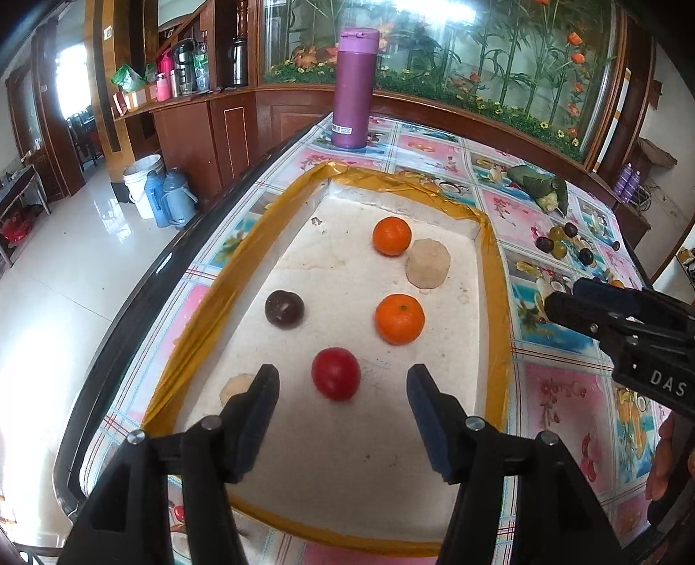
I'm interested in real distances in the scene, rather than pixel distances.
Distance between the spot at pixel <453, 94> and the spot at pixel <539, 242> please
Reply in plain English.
It comes to 109.7 centimetres.
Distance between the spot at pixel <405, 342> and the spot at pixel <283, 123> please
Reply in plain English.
It comes to 137.0 centimetres.
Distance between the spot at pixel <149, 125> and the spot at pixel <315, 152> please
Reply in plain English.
It comes to 184.0 centimetres.
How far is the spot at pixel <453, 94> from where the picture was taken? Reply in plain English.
It's 97.3 centimetres away.
